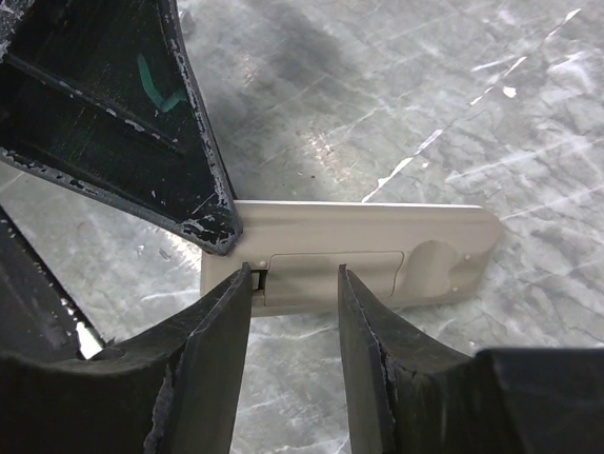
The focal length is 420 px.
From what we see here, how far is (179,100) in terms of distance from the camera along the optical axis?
126 mm

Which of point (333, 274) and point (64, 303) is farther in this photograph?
point (64, 303)

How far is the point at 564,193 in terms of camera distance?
214 mm

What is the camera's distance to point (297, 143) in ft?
0.749

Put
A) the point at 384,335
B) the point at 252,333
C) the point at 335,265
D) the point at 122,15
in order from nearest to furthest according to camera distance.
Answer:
the point at 384,335, the point at 122,15, the point at 335,265, the point at 252,333

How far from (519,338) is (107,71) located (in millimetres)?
215

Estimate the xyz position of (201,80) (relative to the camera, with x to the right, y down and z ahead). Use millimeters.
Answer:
(-57, -84, 237)

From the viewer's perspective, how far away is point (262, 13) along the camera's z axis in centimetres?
23.8

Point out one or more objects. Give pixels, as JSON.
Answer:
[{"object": "battery door", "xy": [333, 275]}]

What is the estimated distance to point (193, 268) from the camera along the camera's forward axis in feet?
0.742

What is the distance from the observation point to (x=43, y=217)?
9.30 inches

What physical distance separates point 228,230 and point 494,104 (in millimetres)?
165

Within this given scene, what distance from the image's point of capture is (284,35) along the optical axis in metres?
0.235

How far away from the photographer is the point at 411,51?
229 mm

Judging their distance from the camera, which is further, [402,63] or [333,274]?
[402,63]

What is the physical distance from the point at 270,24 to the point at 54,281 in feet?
0.622

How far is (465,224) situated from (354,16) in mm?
137

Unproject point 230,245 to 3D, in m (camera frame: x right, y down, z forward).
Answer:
(-0.025, 0.007, 0.149)
